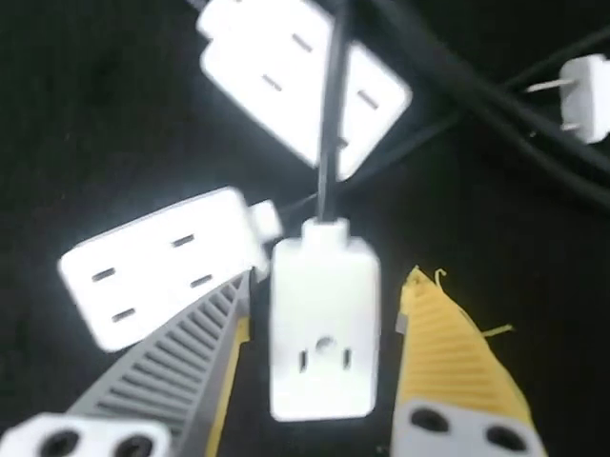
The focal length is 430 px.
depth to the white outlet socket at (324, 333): 10.8 centimetres
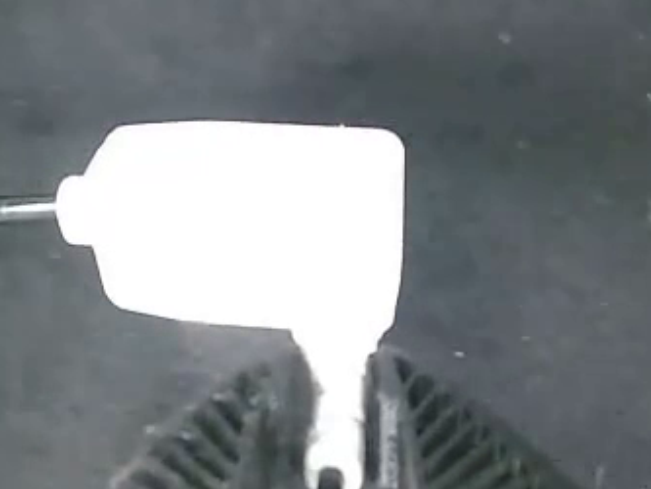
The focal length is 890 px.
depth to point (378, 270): 13.9 centimetres
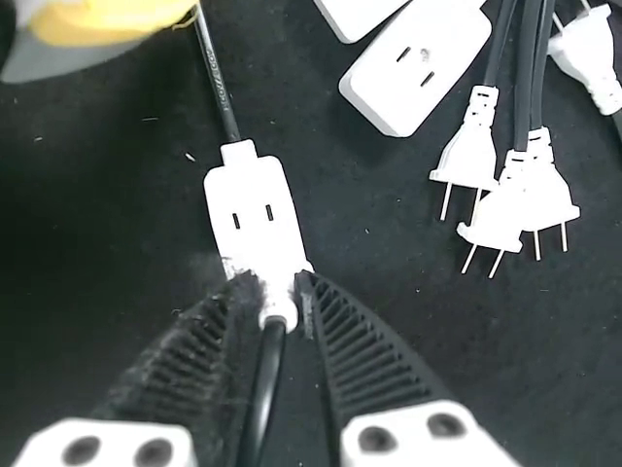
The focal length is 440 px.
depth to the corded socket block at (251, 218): 15.3 centimetres
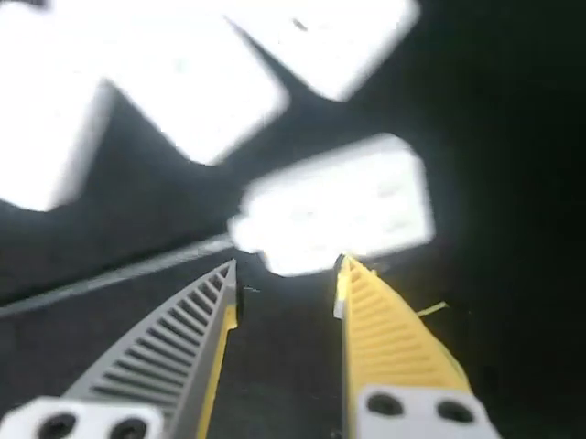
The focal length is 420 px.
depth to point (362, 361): 8.7 centimetres
